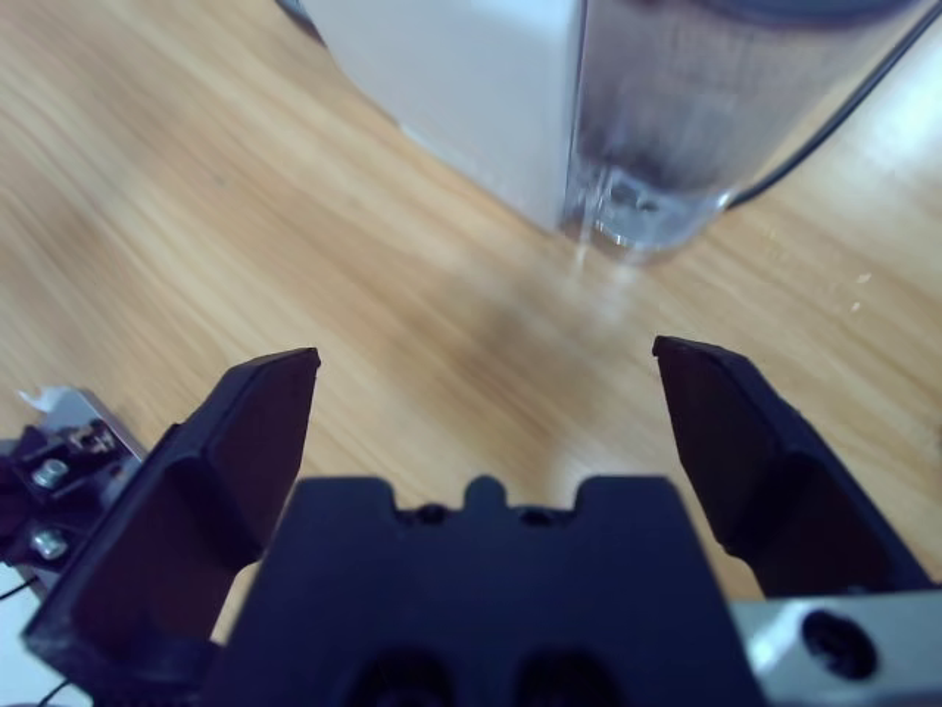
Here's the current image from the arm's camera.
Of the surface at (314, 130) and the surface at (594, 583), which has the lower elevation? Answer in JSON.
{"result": "surface at (314, 130)"}
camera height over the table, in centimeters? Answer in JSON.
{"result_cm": 25.6}
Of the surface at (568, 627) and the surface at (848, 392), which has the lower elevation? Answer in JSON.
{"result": "surface at (848, 392)"}
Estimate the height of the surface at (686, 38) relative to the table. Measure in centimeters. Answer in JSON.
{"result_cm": 15.5}
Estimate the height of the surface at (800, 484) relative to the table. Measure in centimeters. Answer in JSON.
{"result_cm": 17.1}
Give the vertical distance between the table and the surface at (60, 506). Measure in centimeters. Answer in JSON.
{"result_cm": 3.6}
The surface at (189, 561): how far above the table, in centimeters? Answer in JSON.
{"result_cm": 18.4}
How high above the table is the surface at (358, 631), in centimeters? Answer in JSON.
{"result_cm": 21.1}
